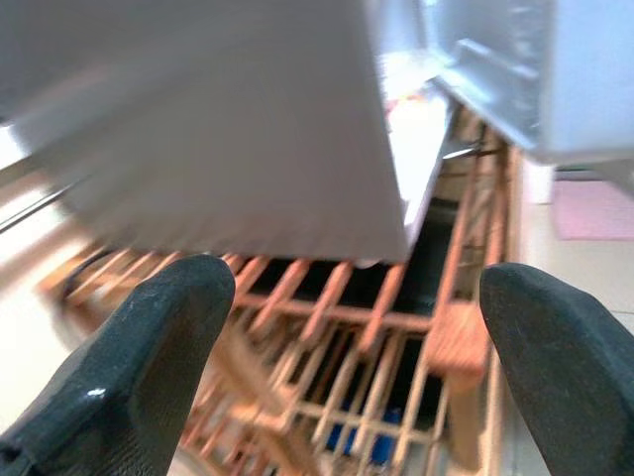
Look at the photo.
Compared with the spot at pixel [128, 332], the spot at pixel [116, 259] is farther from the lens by 414 mm.
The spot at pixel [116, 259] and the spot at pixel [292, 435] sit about 297 mm from each other.
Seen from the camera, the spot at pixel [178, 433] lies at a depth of 76 mm.
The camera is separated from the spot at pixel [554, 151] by 291 mm.
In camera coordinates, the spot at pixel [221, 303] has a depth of 97 mm.
